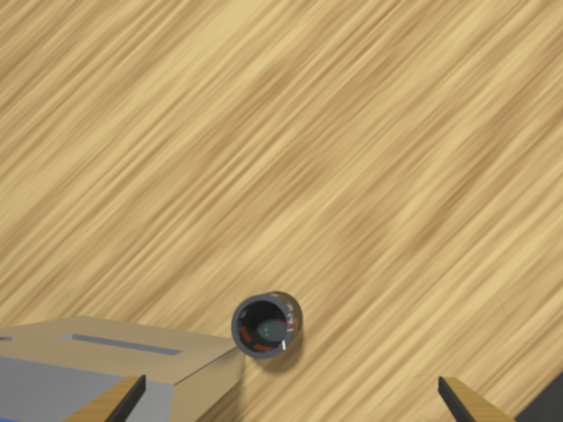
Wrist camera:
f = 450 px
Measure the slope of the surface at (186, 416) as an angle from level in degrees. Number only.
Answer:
90
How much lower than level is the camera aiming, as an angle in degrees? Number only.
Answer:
78
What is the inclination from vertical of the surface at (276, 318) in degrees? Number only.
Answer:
90
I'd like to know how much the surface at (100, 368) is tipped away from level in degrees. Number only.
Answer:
88
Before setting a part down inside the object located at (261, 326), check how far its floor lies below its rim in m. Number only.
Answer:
0.045
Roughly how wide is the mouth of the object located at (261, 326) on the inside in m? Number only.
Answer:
0.031
